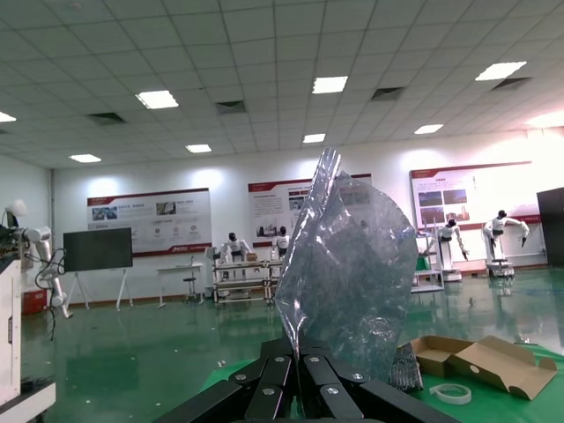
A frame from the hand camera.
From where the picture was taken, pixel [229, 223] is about 887 centimeters away.
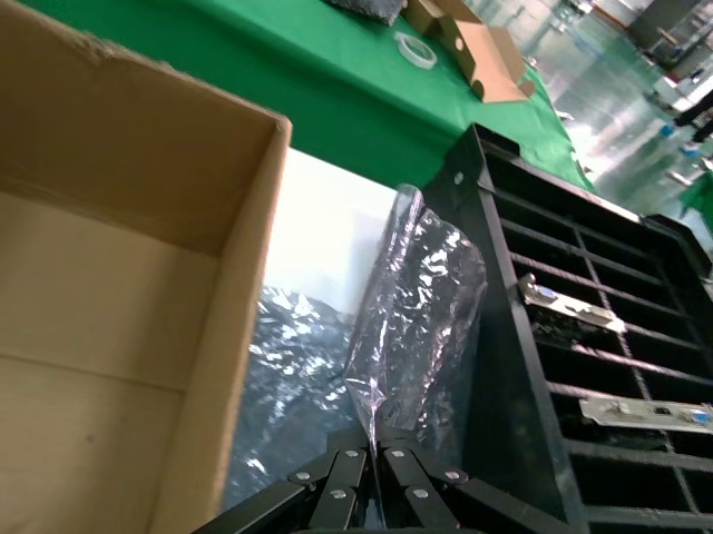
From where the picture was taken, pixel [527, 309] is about 32 centimeters away.
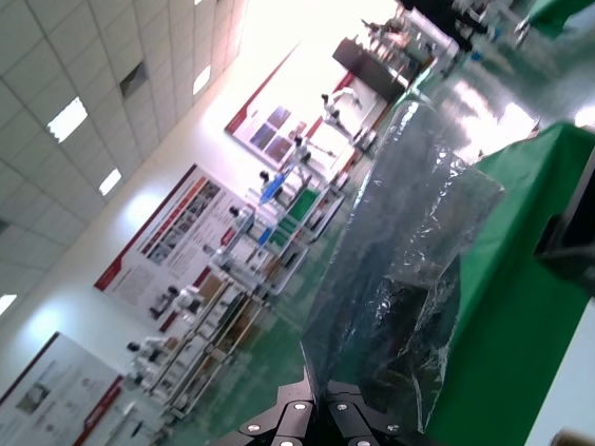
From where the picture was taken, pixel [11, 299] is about 722 centimeters away.
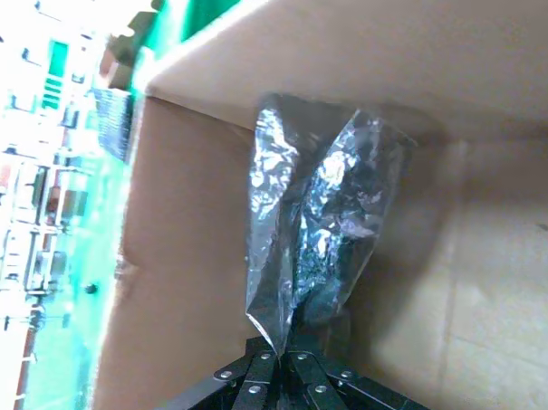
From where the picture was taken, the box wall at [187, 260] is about 23 centimeters away.
